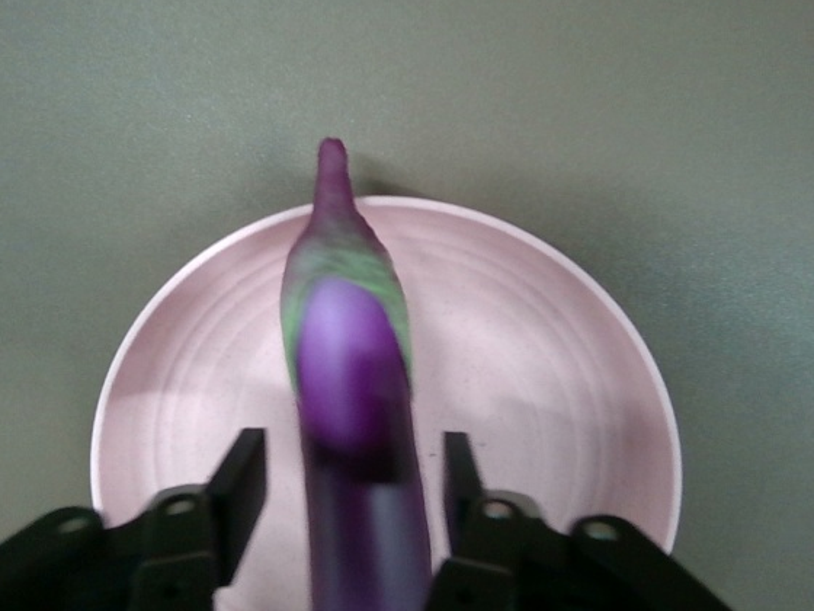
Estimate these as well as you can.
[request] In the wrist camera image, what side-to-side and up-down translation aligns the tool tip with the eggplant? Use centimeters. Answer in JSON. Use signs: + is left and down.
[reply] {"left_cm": 0.1, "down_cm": -4.8}
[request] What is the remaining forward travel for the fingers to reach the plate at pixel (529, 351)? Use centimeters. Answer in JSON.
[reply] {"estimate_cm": 4.1}
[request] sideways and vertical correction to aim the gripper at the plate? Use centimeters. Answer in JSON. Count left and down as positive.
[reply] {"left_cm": -6.1, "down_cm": -2.9}
